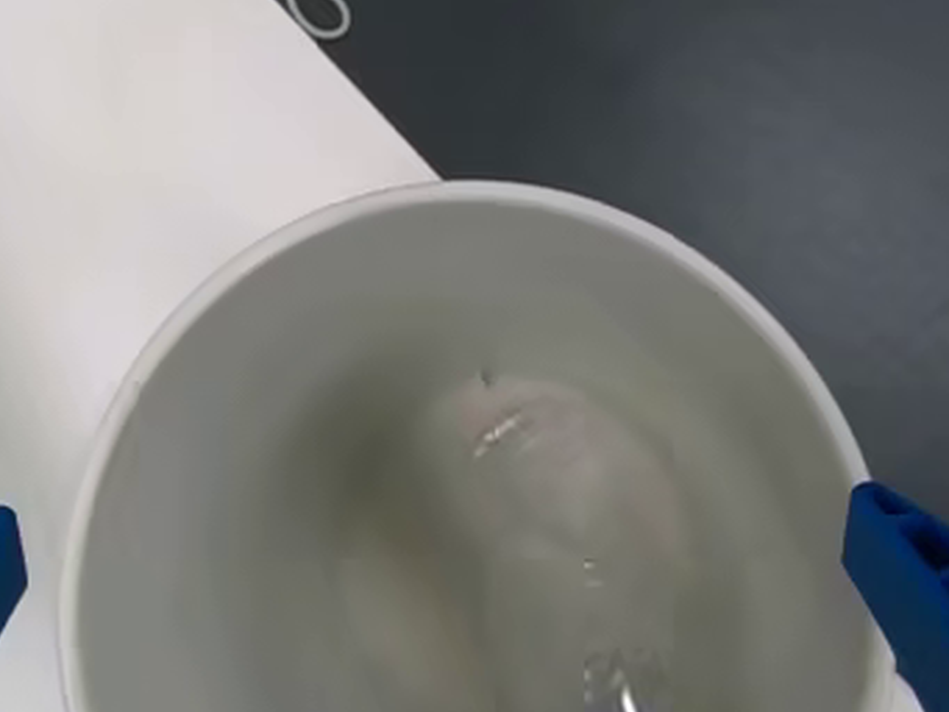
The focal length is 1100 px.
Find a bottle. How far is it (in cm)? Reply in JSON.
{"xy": [583, 582], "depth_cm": 45.9}
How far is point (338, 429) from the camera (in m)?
0.436
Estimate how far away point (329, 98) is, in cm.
55.8
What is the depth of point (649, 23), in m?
1.329
